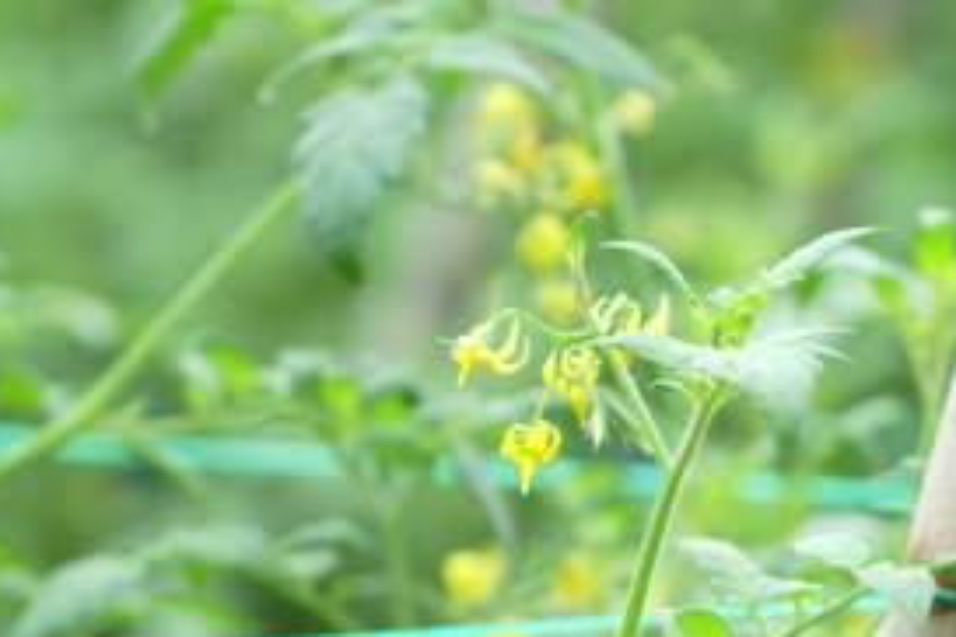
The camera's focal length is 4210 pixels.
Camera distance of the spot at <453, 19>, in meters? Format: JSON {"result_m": 1.39}
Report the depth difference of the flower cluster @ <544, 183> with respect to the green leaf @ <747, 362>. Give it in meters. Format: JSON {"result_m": 0.45}
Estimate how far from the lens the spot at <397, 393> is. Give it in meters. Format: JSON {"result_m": 1.34}
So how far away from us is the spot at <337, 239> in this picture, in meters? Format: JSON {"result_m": 1.29}
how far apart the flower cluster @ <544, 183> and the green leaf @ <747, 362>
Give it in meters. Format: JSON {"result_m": 0.46}
